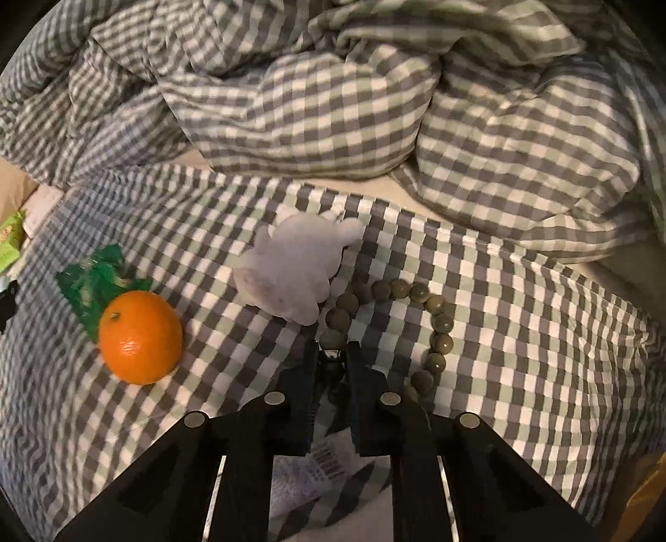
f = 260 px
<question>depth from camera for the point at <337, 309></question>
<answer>5.5 in</answer>
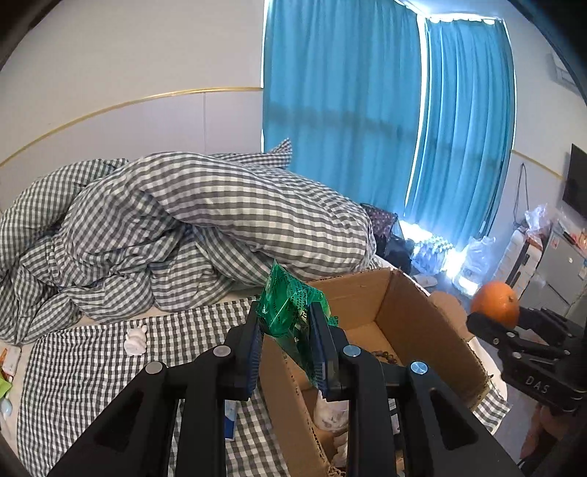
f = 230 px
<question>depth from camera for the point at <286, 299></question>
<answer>4.5 in</answer>
